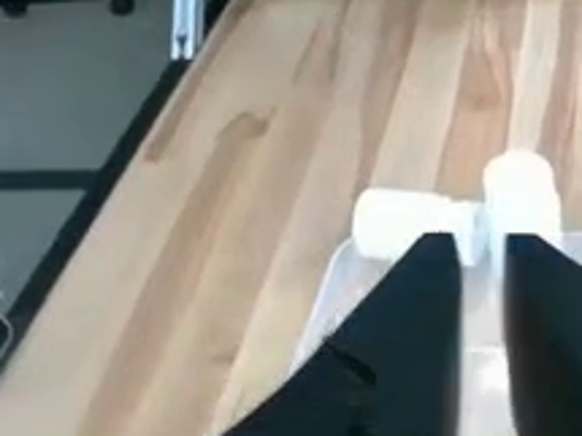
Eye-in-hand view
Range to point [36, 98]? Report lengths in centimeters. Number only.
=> 242.4
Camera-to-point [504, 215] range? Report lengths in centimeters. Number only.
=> 44.9
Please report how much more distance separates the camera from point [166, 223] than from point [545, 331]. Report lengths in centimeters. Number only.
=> 51.6
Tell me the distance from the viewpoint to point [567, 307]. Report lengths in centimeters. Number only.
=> 8.5
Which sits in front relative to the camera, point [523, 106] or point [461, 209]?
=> point [461, 209]
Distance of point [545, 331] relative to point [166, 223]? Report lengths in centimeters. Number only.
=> 52.7
